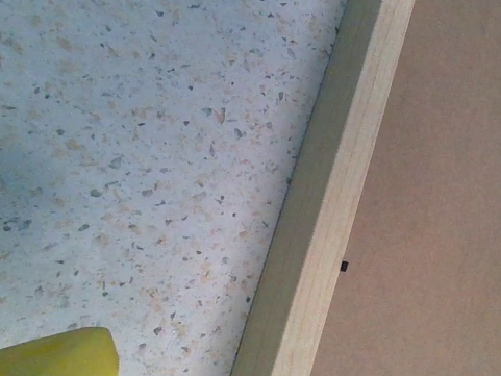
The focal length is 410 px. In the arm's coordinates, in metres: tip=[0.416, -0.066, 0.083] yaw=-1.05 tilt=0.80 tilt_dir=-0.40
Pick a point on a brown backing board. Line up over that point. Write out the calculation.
Brown backing board: pixel (478, 243)
Going straight down, the gripper lands at: (190, 292)
Error right in the picture ≈ 0.167 m
Error up in the picture ≈ 0.007 m
Picture right, in the arm's axes = (cos(yaw), sin(yaw)) = (cos(-1.05), sin(-1.05)) = (0.498, -0.867)
Picture up, in the arm's axes = (-sin(yaw), cos(yaw)) = (0.867, 0.498)
Move = error right × picture right + error up × picture up = 0.167 × (0.498, -0.867) + 0.007 × (0.867, 0.498) = (0.089, -0.141) m
Goal = tip + move = (0.416, -0.066) + (0.089, -0.141) = (0.505, -0.207) m
Length of the move = √(0.089² + (-0.141)²) = 0.167 m
Lined up before the move (within 0.02 m)? 0.167 ≥ 0.02, so no
